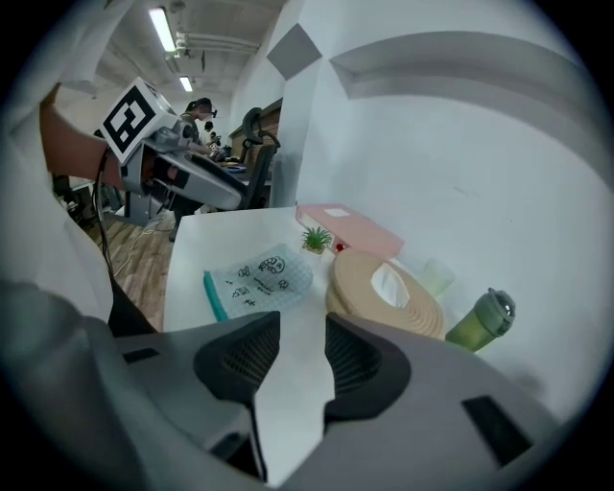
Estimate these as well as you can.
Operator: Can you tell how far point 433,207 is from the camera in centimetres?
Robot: Approximately 38.5 cm.
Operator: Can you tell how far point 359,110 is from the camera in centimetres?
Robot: Approximately 52.2 cm.
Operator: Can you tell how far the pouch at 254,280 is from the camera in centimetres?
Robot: Approximately 24.9 cm.
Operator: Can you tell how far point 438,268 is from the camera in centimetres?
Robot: Approximately 28.2 cm.
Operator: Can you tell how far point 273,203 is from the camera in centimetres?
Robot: Approximately 104.2 cm.
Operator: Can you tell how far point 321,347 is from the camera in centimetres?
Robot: Approximately 19.1 cm.
